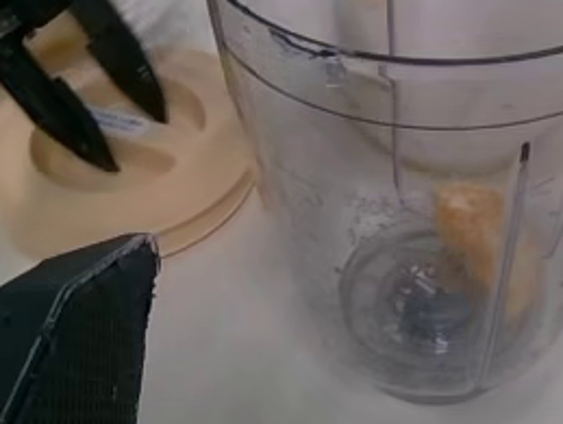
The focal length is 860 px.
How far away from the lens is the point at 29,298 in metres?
0.075

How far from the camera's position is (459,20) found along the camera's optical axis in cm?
29.1

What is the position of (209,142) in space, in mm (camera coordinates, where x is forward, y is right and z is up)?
(384, -31, 31)

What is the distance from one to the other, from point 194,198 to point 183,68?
0.089m

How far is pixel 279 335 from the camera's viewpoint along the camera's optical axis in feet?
1.102

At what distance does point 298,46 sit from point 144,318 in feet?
0.325

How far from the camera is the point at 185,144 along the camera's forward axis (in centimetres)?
38.4

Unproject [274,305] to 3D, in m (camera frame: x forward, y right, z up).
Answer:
(0.347, -0.002, -0.037)

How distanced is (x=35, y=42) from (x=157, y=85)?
2.24 inches

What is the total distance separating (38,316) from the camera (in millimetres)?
72

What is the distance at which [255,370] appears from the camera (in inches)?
12.84

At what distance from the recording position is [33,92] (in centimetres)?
36.0

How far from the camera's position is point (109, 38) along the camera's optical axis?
0.377 meters

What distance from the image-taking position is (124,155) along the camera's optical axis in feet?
1.262

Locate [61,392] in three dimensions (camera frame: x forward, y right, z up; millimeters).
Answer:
(71, -18, -15)
